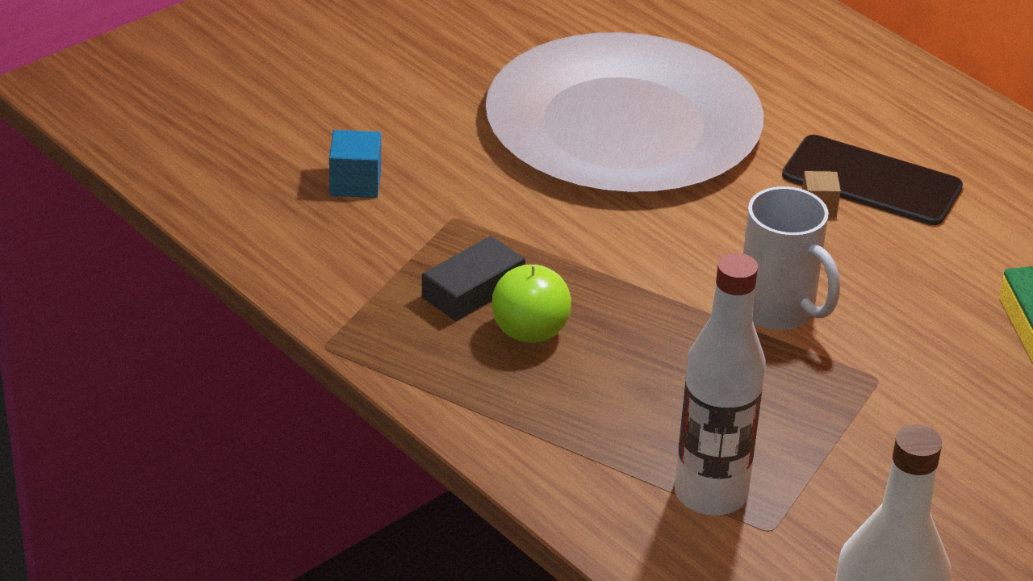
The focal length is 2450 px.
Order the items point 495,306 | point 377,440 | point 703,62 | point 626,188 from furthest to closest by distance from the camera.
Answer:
point 377,440, point 703,62, point 626,188, point 495,306

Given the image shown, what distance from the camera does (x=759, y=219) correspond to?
2.13 meters

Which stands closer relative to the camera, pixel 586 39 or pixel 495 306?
pixel 495 306

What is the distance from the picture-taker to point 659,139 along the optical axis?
2344mm

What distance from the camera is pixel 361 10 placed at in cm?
251.1

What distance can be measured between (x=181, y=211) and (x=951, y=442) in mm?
727

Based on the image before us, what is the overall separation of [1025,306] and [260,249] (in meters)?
0.68

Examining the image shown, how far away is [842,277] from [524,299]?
12.34 inches

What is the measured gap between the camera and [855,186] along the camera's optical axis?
2.29 meters

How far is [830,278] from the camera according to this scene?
81.61 inches

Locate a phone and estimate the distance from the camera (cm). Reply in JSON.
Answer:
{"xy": [877, 179], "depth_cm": 229.9}

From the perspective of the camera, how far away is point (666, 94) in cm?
240.3

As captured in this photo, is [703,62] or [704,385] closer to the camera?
[704,385]

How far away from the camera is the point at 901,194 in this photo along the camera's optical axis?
7.487ft

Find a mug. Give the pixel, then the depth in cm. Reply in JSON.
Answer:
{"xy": [789, 257], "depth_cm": 208.4}

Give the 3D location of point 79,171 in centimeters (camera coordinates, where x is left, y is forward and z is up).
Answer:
(41.1, 229.9, 11.2)

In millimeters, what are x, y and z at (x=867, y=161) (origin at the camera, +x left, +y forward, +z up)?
(-333, 2320, 122)

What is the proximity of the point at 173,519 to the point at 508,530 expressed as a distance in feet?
3.46

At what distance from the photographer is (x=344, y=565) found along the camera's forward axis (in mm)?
3177
